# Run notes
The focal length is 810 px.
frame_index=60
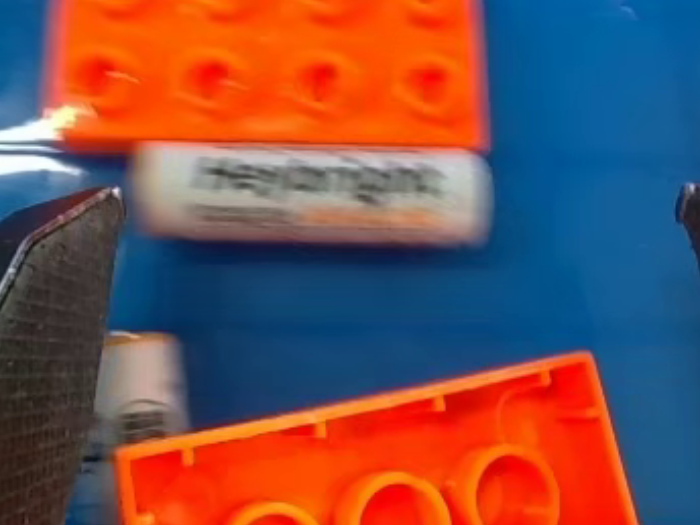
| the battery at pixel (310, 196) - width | 1.4 centimetres |
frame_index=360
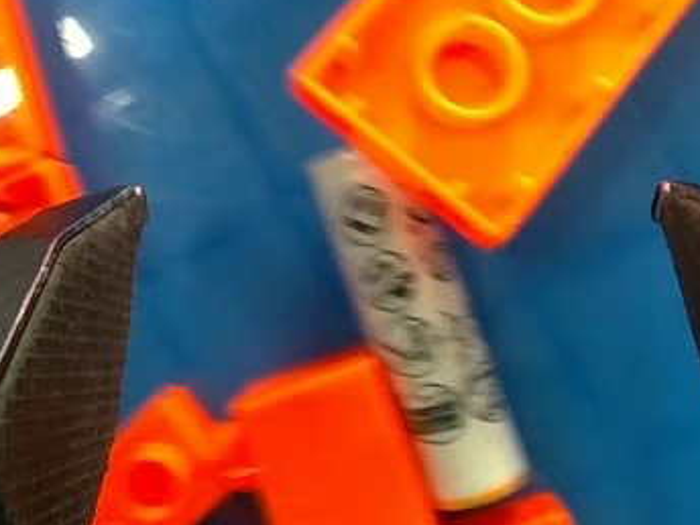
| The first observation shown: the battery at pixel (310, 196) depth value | 11.9 centimetres |
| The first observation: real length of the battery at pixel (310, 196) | 5.4 centimetres |
